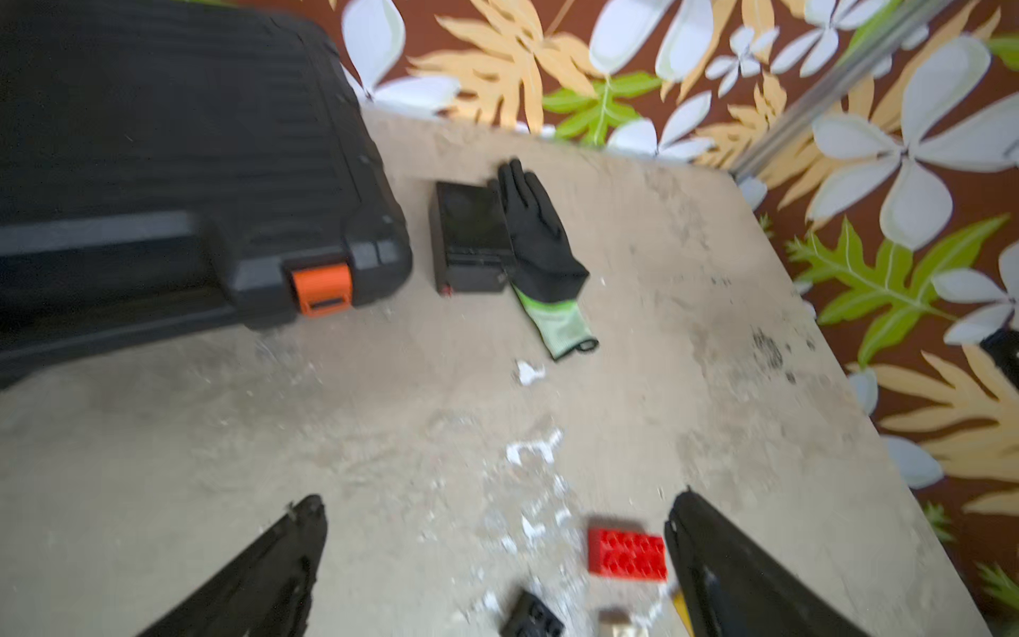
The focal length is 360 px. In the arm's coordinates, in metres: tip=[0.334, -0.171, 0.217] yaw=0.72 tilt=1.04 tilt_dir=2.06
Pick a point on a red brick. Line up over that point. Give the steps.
Red brick: pixel (628, 553)
Where the gripper would land: (402, 529)
Offset right in the image ≈ 0.182 m
Offset up in the image ≈ -0.016 m
Image right, in the arm's axes = (cos(yaw), sin(yaw)) = (cos(0.72), sin(0.72)) = (0.752, 0.659)
Image up, in the arm's axes = (-sin(yaw), cos(yaw)) = (-0.659, 0.752)
Move = offset right × image right + offset up × image up = 0.182 × (0.752, 0.659) + (-0.016) × (-0.659, 0.752) = (0.147, 0.108) m
Target = tip + move = (0.334, -0.171) + (0.147, 0.108) = (0.481, -0.063) m
Length of the move = √(0.147² + 0.108²) = 0.182 m
Already lined up (within 0.02 m)? 0.182 ≥ 0.02, so no
